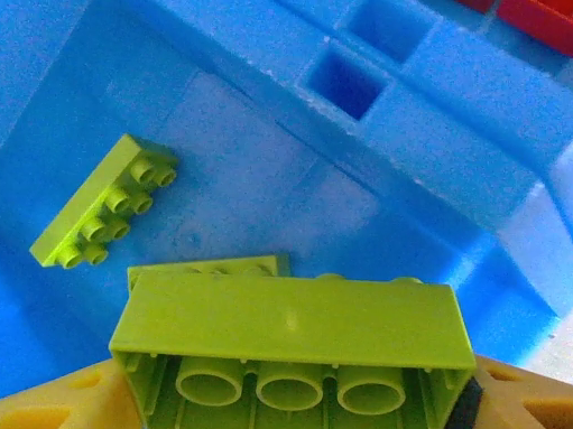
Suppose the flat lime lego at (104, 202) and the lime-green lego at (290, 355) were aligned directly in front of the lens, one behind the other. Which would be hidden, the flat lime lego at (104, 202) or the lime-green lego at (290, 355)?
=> The flat lime lego.
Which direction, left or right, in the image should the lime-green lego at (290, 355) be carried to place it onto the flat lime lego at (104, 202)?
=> Left.
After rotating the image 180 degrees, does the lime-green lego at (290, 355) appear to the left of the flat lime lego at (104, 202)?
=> Yes.
